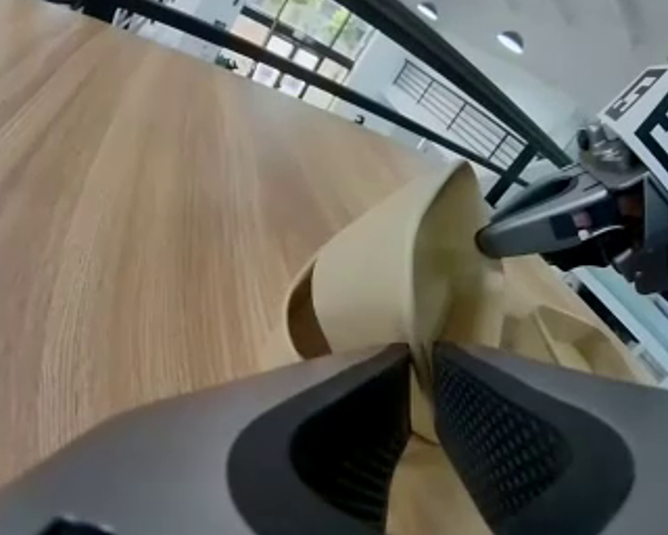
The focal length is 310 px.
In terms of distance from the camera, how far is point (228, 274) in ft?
0.717

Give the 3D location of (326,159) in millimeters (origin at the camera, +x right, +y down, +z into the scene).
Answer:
(-14, -144, 419)

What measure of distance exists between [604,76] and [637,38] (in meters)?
0.935

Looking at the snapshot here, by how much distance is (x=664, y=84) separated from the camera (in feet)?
0.341

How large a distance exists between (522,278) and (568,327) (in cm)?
14.1

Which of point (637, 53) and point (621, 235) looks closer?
point (621, 235)

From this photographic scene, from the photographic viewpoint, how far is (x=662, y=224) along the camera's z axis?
132mm

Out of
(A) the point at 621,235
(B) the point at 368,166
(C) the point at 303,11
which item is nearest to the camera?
(A) the point at 621,235

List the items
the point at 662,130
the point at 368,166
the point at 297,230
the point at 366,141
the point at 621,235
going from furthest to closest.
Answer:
the point at 366,141 → the point at 368,166 → the point at 297,230 → the point at 621,235 → the point at 662,130

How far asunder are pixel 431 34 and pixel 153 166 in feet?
2.204

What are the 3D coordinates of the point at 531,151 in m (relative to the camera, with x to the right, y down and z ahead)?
(0.823, -0.468, 1.092)

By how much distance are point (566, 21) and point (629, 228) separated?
22.689ft

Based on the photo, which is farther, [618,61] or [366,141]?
[618,61]

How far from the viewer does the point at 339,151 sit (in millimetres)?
462

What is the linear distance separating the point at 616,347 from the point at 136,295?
1.628 feet

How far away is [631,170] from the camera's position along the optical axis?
0.139 m

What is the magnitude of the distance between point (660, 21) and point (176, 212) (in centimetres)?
573.4

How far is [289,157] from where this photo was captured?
37.0 centimetres

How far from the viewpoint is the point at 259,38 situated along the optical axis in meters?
6.512

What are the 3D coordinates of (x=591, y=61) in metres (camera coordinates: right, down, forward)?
(4.525, -3.564, 3.594)

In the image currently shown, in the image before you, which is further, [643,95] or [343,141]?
[343,141]

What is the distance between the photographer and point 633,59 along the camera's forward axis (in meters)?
2.949

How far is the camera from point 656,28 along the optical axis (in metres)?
2.100
